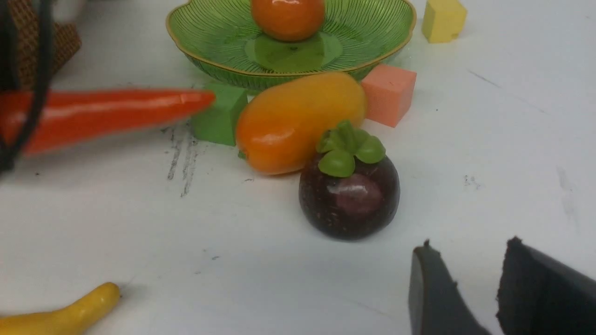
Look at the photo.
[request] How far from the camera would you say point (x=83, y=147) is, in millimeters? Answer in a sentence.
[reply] Looking through the camera, point (x=83, y=147) is about 345 millimeters away.
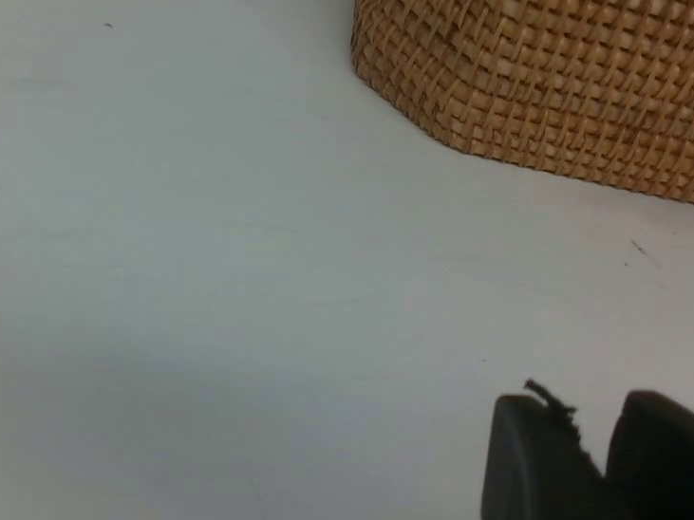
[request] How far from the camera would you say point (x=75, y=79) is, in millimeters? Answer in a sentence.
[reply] Looking through the camera, point (x=75, y=79) is about 311 millimeters away.
